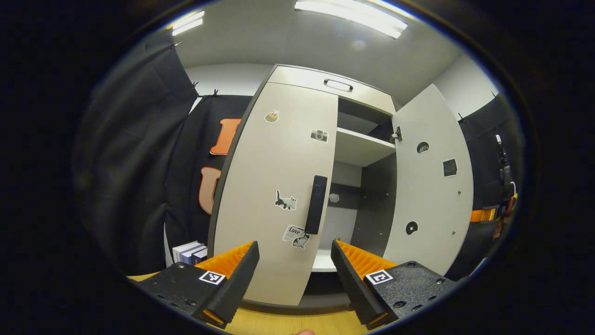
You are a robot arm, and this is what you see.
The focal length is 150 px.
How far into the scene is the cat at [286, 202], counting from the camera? The cat at [286, 202] sits about 34.4 centimetres away.
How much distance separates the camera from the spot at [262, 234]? Roughly 31.8 centimetres from the viewpoint.
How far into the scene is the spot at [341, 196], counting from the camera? Looks like 66.4 centimetres.
